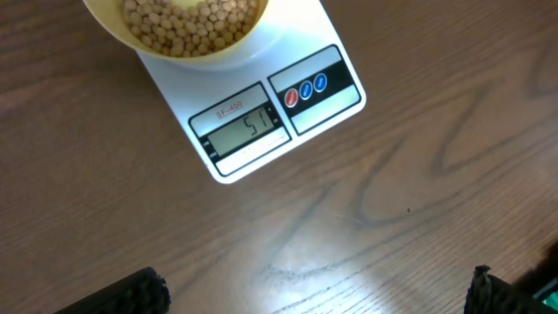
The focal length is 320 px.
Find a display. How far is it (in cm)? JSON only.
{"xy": [250, 127], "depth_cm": 27.0}
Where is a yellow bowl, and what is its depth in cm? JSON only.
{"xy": [104, 16], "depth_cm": 20.0}
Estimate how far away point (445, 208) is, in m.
0.33
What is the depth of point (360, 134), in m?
0.31
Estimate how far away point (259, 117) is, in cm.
27.2
